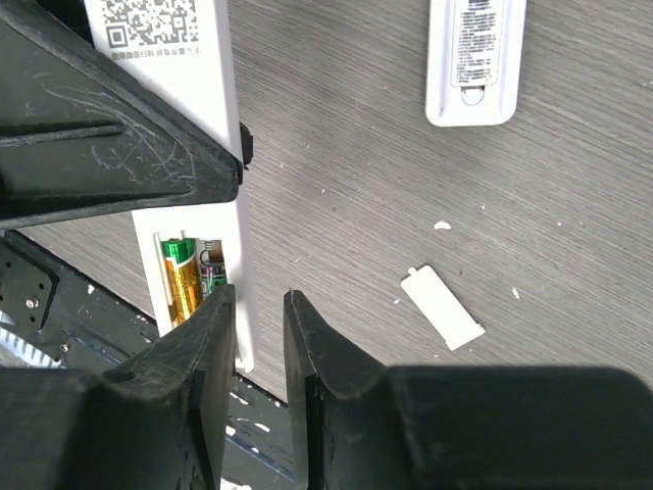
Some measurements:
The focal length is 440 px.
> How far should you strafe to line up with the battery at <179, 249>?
Should be 2.6 cm left.
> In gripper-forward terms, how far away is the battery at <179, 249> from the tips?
1.0 cm or so.
